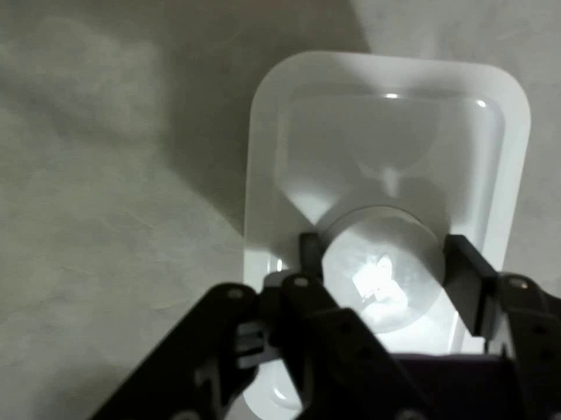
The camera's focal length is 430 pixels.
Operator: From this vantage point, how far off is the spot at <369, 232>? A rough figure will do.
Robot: ~16 centimetres
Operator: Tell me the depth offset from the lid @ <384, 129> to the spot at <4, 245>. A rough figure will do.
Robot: ~18 centimetres
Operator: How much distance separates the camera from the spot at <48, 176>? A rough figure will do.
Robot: ~32 centimetres
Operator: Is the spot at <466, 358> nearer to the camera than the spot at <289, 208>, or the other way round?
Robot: the spot at <466, 358>
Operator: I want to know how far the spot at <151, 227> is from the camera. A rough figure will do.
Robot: ~34 centimetres
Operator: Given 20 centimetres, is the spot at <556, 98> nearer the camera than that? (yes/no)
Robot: no
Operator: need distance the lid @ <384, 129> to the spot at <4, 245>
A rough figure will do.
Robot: ~31 centimetres
